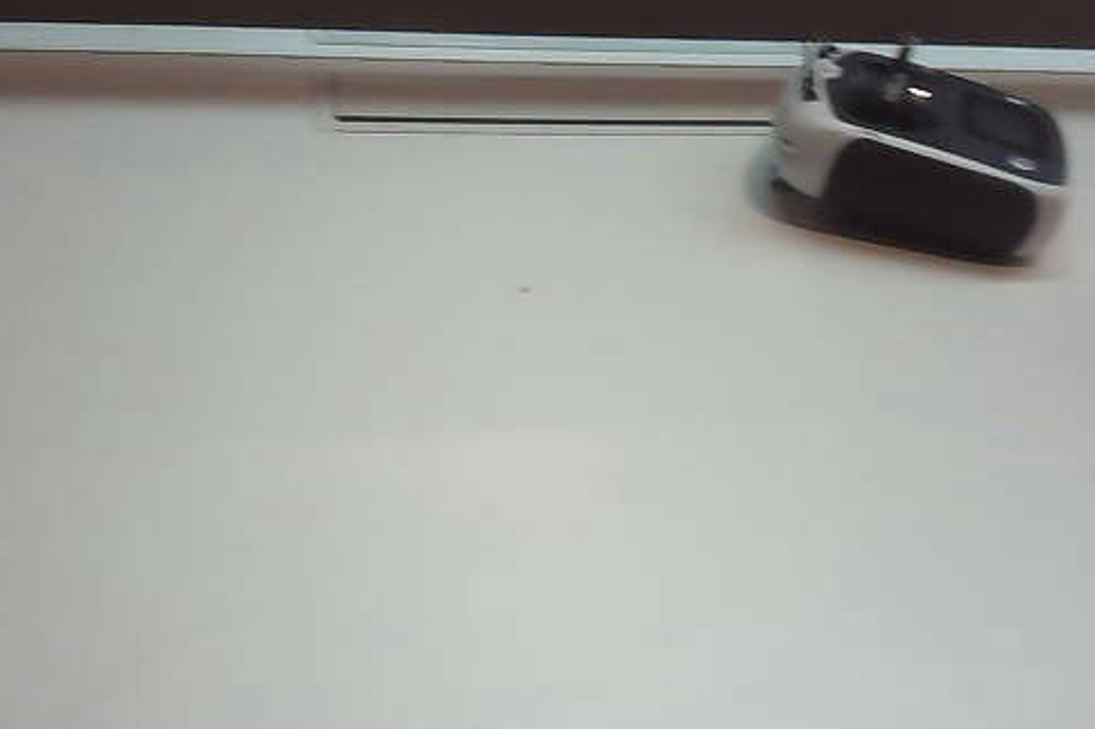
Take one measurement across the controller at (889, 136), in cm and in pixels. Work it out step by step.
Physical size ≈ 14.7 cm
Opposite edges: (778, 106), (1066, 184)
Apparent size = √((1066 − 778)² + (184 − 106)²) = 298 px
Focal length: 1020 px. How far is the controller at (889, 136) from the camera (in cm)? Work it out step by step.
Depth = focal length × physical size ÷ apparent size = 1020 × 14.7 ÷ 298 = 50.3 cm
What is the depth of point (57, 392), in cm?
37.4
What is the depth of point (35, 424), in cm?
35.7
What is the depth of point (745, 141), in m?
0.645
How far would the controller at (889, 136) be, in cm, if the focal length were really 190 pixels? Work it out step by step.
Depth = focal length × physical size ÷ apparent size = 190 × 14.7 ÷ 298 = 9.4 cm
